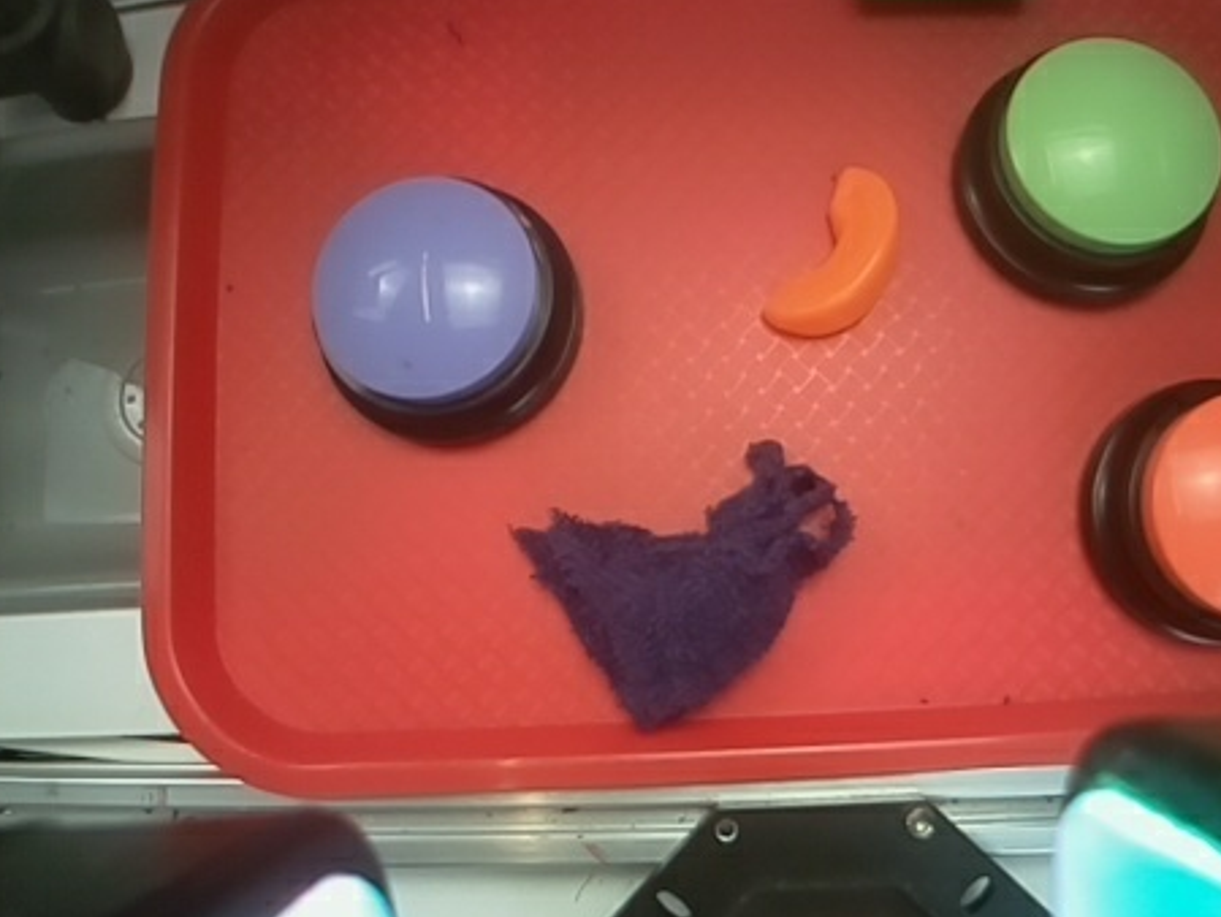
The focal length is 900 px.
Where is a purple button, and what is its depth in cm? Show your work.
Position in the image: (427, 291)
Edges: (313, 307), (576, 307)
Apparent size = 576 - 313 = 263 px
Real size ≈ 8.0 cm
Distance = focal length × real size / apparent size = 900 × 8.0 / 263 = 27.4 cm
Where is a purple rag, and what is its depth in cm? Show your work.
Position in the image: (687, 581)
Edges: (580, 639), (820, 477)
Apparent size = √((820 - 580)² + (639 - 477)²) = 290 px
Real size ≈ 9.3 cm
Distance = focal length × real size / apparent size = 900 × 9.3 / 290 = 28.9 cm
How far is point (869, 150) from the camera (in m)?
0.31
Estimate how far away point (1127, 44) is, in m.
0.28
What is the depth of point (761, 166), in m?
0.30
